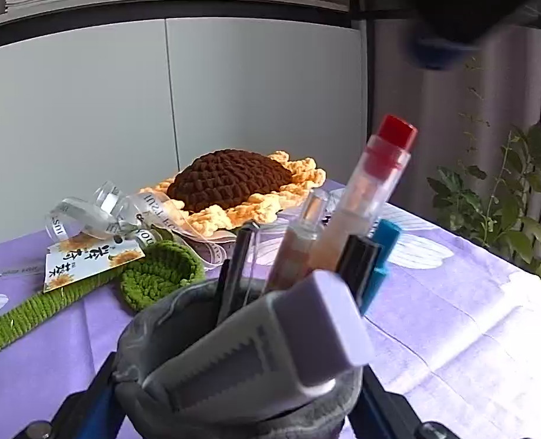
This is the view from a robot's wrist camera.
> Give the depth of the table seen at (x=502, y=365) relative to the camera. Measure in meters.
0.204 meters.
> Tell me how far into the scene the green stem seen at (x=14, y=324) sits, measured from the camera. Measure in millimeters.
220 millimeters.
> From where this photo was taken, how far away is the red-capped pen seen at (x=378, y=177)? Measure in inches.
3.1 inches.
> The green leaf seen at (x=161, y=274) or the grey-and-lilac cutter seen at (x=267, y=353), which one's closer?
The grey-and-lilac cutter.
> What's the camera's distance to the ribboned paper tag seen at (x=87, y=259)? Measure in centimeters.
28.9 centimeters.
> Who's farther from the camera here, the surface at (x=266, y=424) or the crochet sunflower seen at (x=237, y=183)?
The crochet sunflower seen at (x=237, y=183).
